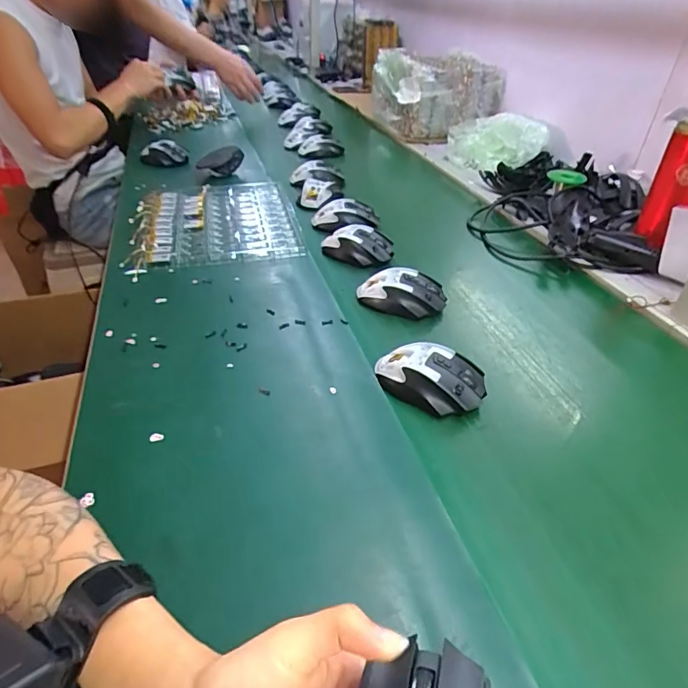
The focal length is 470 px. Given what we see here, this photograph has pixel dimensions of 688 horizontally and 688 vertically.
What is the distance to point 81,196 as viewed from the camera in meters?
1.19

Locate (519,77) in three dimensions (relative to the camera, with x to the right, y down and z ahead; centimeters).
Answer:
(44.1, -67.3, 117.6)

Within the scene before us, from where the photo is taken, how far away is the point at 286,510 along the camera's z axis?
375mm

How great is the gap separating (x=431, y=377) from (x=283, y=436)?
6.26 inches

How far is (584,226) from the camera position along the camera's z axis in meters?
0.74

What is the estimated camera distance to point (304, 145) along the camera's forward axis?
1.15m

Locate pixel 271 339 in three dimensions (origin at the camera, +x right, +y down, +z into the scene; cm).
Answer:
(-8.6, -0.5, 55.6)

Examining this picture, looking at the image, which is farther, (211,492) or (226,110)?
(226,110)

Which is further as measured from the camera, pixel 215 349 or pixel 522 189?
pixel 522 189

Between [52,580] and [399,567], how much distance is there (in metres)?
0.22

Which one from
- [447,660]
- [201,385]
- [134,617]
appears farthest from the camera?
[201,385]

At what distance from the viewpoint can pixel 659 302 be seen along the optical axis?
63.6 centimetres

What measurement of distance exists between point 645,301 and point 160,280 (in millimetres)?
673

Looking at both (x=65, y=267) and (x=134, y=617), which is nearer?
(x=134, y=617)

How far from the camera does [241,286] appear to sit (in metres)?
0.65

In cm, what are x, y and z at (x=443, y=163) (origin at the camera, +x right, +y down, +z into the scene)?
(23.7, -43.3, 111.8)

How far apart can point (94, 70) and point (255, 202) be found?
38.39 inches

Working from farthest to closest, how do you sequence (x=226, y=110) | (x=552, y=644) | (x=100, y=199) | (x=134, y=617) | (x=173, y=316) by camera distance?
(x=226, y=110)
(x=100, y=199)
(x=173, y=316)
(x=552, y=644)
(x=134, y=617)

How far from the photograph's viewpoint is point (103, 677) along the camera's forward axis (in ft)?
0.77

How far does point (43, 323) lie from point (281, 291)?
963 mm

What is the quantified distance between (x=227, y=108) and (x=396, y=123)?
532 mm

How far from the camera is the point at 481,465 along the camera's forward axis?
0.43m

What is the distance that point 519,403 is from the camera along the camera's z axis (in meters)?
0.49
